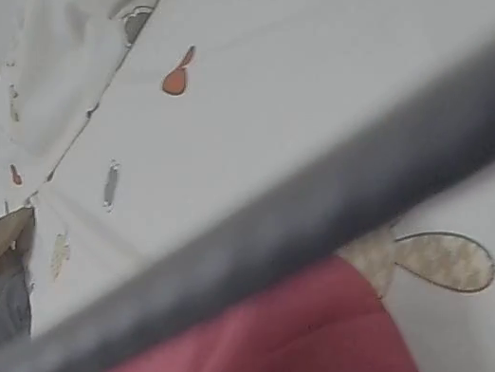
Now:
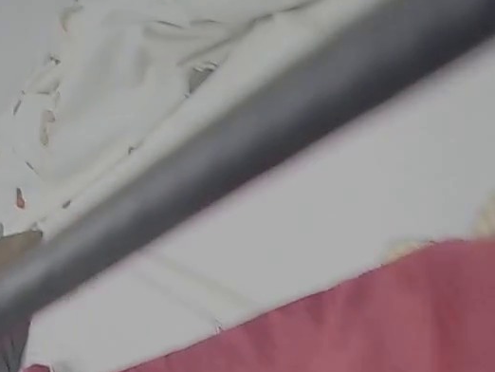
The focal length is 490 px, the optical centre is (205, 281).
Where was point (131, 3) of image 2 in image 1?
out of view
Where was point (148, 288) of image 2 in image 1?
[107, 268]
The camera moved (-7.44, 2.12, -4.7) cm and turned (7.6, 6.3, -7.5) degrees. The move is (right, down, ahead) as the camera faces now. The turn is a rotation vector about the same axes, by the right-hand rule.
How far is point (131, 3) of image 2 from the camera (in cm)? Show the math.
In image 1: out of view, so can't triangulate
Depth ~ 47.1 cm
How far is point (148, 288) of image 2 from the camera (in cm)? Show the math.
In image 1: (107, 268)
Lens distortion: small
With the camera's turn undone = (107, 268) rotated by (-7.6, -6.3, 7.5) degrees = (47, 317)
Shift in x = 47 - 148 = -101 px
Pixels from centre = 47 - 205 = -158 px
Depth = (focal length * move right - pixels from centre * move ahead) / shift = (490 * (-7.44) - (-158) * (-4.7)) / (-101) = (-3645.6 - 742.6) / (-101) = -4388.2 / (-101) = 43.4 cm
